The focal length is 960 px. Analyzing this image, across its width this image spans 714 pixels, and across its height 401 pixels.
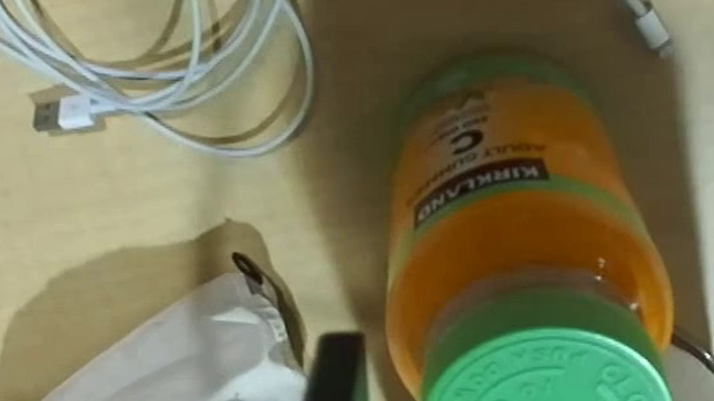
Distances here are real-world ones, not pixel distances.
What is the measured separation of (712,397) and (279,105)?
23.8 centimetres

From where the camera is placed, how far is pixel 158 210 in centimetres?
44.2

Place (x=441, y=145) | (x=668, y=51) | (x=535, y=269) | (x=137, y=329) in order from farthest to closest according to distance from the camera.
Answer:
1. (x=137, y=329)
2. (x=668, y=51)
3. (x=441, y=145)
4. (x=535, y=269)

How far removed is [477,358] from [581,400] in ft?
0.100

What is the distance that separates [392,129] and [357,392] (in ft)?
0.953

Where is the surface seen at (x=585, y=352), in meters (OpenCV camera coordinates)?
(0.059, 0.039, 0.242)

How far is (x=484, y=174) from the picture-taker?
0.989ft

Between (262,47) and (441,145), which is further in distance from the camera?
(262,47)

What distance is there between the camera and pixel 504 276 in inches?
10.48

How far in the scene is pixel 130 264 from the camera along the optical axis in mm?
455

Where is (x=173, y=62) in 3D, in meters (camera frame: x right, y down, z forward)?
(-0.074, -0.056, 0.410)

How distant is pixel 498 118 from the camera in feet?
1.103

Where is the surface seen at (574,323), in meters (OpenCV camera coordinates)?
(0.056, 0.032, 0.242)

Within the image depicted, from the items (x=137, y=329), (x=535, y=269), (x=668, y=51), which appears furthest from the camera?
(x=137, y=329)

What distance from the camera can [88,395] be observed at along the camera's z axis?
1.498 feet

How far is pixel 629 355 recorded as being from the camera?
24.1 cm

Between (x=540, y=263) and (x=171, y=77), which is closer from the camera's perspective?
(x=540, y=263)

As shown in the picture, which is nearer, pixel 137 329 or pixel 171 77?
pixel 171 77

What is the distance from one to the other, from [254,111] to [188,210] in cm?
5.8

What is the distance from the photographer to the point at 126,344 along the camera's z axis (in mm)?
461

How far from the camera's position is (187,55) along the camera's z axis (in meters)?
0.408

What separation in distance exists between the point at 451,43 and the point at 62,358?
246 mm

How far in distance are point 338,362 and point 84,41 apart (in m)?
0.300
